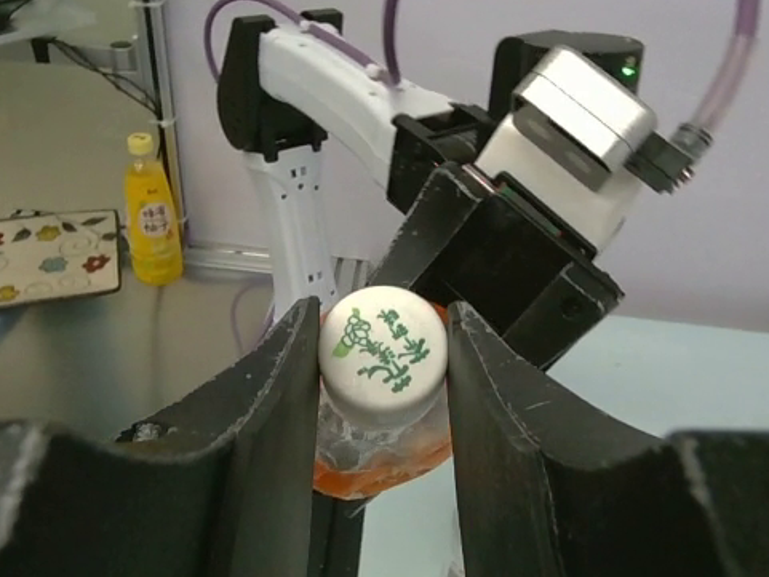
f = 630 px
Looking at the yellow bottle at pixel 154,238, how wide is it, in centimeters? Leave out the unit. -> 5.9
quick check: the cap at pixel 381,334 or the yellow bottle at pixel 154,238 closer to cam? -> cap
